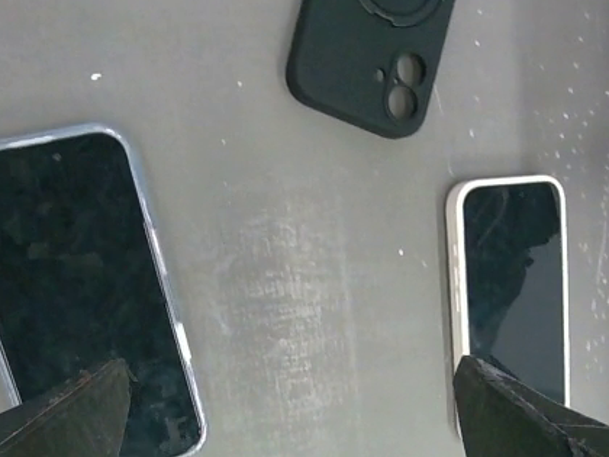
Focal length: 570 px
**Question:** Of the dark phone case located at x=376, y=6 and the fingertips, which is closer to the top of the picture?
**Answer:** The dark phone case located at x=376, y=6 is nearer the top of the picture than the fingertips.

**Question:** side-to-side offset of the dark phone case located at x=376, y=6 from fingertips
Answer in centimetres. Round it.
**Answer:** Estimate: 4 cm to the right.

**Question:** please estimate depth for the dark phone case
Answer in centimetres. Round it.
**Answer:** Somewhere near 27 cm.

